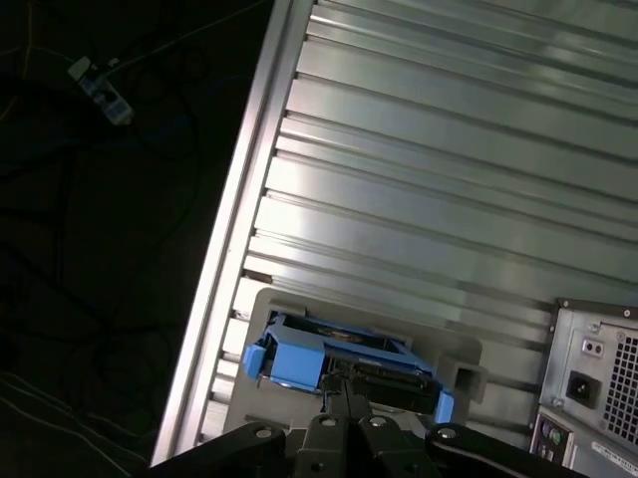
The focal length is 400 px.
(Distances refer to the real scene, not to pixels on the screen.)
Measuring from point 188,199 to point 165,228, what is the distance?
0.110 m

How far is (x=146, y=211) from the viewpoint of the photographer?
1180mm

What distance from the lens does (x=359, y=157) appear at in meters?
0.381

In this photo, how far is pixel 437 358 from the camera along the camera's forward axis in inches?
14.40

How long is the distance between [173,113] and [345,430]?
1.261 meters

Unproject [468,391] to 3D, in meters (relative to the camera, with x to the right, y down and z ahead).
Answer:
(0.129, 0.128, 0.339)

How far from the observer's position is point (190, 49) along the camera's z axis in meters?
1.212

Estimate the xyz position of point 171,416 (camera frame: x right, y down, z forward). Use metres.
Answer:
(-0.136, 0.161, 0.363)

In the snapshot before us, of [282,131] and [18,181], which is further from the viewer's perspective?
[18,181]

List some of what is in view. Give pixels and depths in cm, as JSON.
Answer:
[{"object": "disk", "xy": [300, 363], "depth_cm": 21.4}, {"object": "computer case", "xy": [598, 399], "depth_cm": 31.5}, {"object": "ribbed bench", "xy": [449, 179], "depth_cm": 38.2}, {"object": "grey holder", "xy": [444, 349], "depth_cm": 36.8}]

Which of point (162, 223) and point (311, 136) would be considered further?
point (162, 223)

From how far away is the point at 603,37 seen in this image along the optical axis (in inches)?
15.46

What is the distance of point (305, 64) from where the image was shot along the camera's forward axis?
0.384 m

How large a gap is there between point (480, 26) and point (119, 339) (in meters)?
1.196

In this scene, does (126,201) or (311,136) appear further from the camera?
(126,201)

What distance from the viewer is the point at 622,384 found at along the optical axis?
0.297 metres

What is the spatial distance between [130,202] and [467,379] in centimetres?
111.5

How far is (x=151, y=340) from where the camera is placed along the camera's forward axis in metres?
1.170
